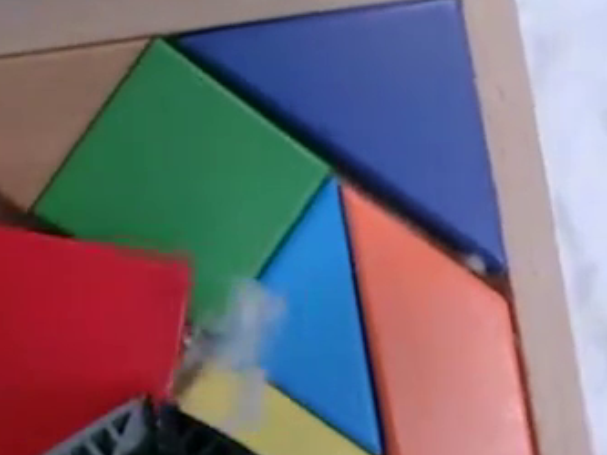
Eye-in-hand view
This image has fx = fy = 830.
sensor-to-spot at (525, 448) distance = 13.8 cm
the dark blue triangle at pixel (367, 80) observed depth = 12.7 cm
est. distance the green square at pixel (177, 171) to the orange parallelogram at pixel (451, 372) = 5.4 cm
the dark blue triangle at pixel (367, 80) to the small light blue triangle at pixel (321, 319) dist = 3.6 cm
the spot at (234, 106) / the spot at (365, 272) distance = 3.2 cm
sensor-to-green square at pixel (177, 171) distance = 12.2 cm
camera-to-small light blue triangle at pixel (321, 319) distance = 12.9 cm
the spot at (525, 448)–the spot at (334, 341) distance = 3.6 cm
